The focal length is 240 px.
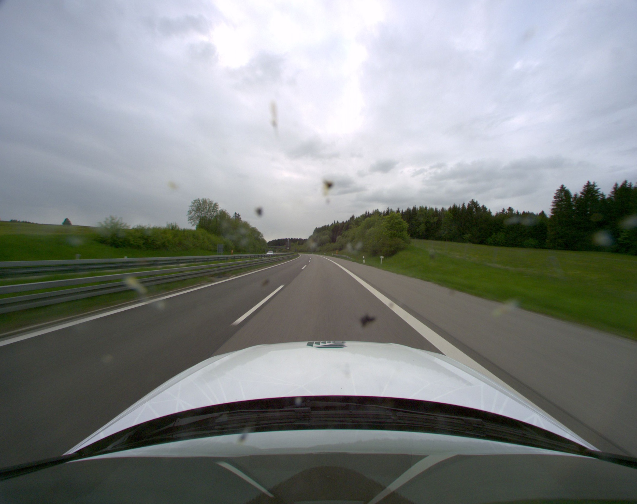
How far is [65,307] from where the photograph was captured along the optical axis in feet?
19.6

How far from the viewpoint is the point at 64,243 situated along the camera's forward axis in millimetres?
30835

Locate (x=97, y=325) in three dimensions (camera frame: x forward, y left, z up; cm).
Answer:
(540, 510, -167)

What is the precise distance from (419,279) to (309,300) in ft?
24.9

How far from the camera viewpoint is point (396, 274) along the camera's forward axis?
16.0 meters

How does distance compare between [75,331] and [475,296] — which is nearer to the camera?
[75,331]

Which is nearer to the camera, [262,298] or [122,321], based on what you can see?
[122,321]

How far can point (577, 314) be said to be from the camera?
5044mm

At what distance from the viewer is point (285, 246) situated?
65.4 meters

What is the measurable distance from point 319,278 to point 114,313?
29.9 feet

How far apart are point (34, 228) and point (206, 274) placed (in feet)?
259

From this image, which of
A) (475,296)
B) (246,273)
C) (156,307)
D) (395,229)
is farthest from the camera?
(395,229)

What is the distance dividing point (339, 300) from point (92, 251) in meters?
40.5

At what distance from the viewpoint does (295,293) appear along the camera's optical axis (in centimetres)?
900

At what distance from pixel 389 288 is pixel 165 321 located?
7556 millimetres

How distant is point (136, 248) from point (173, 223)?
19487 mm

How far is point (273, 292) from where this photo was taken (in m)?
9.20

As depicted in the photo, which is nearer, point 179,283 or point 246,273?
point 179,283

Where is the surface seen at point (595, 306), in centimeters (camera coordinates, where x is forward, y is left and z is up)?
(504, -577, -117)

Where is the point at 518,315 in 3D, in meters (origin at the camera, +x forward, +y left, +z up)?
(5.43, -4.45, -1.45)

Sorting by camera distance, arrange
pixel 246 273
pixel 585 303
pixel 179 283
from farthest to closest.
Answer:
1. pixel 246 273
2. pixel 179 283
3. pixel 585 303

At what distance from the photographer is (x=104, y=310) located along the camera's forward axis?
6730 mm

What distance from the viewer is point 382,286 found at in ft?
33.8
